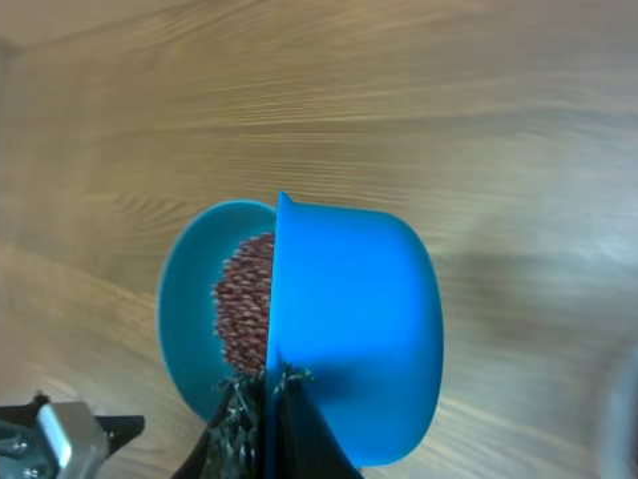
Camera-to-point at [271, 391] range? About 0.083 metres
How far back from the lens is the point at [548, 261]? About 0.307 metres
Depth estimate for the point at [425, 193], please. About 0.355 metres
